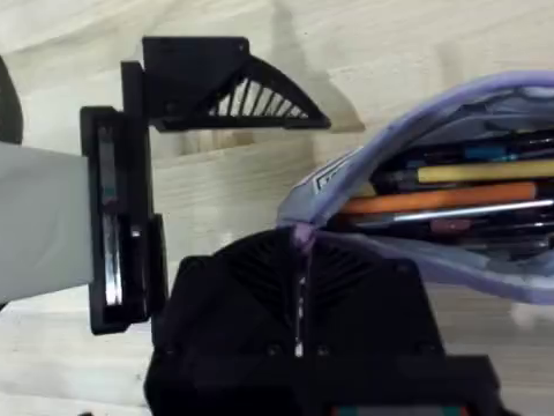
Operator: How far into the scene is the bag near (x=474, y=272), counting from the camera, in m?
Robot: About 0.210 m
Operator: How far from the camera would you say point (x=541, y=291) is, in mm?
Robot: About 204 mm
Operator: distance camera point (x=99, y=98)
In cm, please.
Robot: About 40.8 cm
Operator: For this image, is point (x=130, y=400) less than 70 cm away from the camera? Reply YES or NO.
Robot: YES
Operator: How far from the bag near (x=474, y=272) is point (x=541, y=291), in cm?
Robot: About 3.3 cm
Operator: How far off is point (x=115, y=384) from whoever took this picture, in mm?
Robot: About 414 mm
